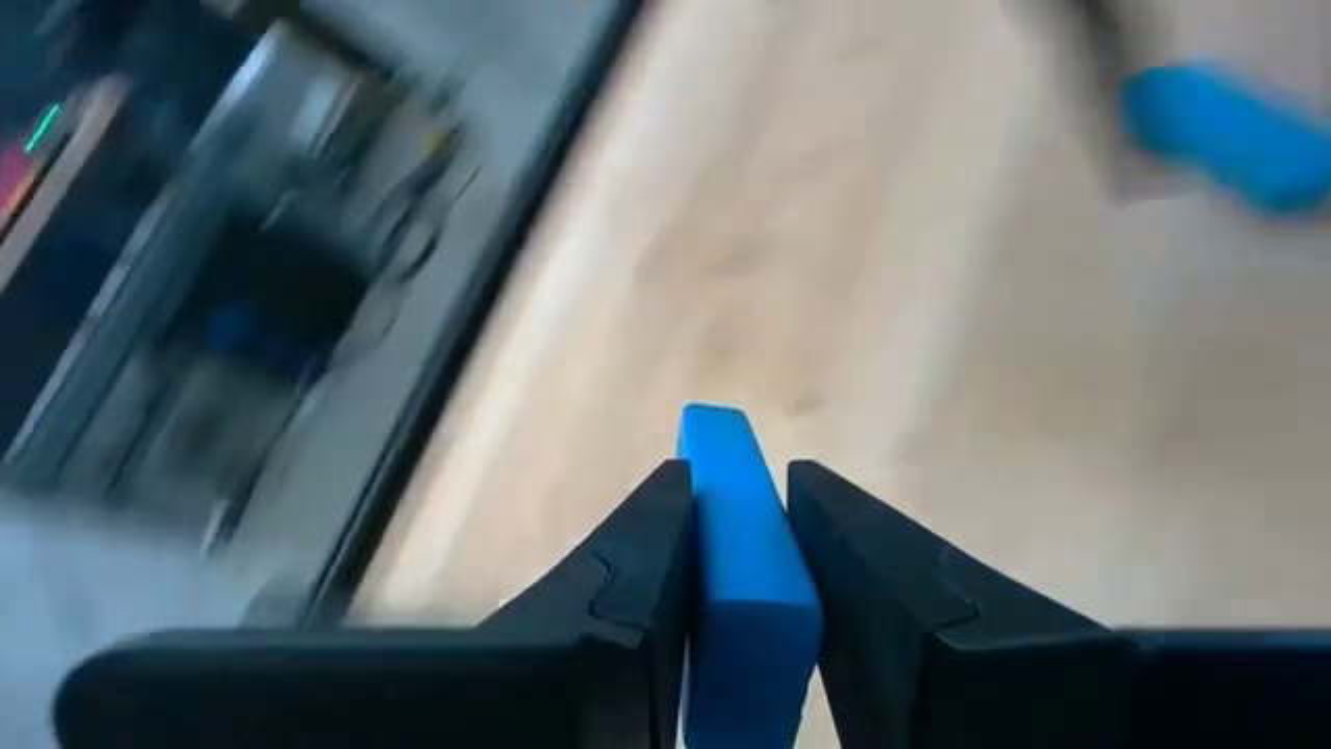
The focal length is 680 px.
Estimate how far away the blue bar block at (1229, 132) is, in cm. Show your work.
Physical size: about 3.7 cm
Opposite edges: (1208, 173), (1253, 86)
Size in the image = sqrt((1253 - 1208)^2 + (173 - 86)^2) = 98 px
Distance = focal length * physical size / size in the image = 680 * 3.7 / 98 = 25.7 cm
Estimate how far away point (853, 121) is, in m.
0.364
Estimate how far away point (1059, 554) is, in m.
0.234
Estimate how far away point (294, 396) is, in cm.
239.2
